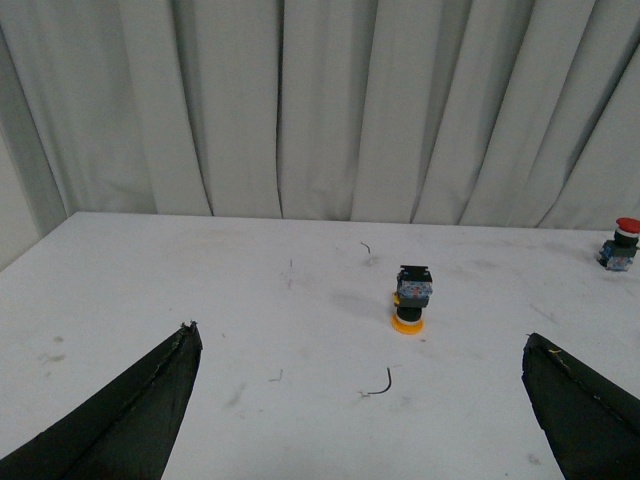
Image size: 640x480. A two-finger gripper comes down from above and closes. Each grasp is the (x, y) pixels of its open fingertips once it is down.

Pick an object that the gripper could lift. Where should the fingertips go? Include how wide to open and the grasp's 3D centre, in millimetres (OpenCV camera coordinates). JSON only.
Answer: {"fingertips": [[392, 281], [432, 310]], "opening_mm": 64, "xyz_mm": [104, 57, 458]}

